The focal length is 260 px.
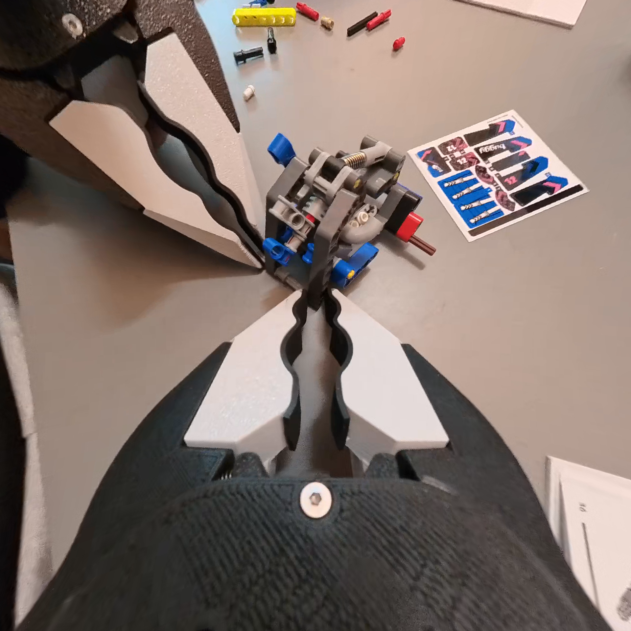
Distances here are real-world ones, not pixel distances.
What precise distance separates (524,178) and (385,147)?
0.110m

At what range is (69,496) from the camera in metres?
0.135

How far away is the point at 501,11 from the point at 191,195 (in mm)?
303

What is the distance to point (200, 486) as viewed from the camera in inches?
2.02

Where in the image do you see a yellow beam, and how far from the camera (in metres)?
(263, 16), 0.225 metres

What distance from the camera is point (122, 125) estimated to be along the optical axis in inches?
4.40

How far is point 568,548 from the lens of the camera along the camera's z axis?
0.111 meters

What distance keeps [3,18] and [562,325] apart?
0.879 feet

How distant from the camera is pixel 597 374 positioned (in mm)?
137

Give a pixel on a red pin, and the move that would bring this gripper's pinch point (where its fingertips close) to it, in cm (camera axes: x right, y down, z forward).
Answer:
(398,43), offset (6.5, -19.9, 5.6)

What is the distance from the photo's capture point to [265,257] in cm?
15.3

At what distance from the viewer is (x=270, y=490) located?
5.1 cm

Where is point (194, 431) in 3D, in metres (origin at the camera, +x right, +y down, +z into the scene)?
(-0.030, 0.029, 0.065)

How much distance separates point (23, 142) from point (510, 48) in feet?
1.041

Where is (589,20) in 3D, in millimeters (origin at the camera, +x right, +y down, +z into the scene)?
(217, -234, 210)

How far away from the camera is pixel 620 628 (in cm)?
9.9

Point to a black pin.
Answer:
(247, 54)

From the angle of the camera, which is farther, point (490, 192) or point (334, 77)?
point (334, 77)

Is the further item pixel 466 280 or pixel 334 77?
pixel 334 77

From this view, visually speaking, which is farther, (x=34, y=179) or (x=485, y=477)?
(x=34, y=179)
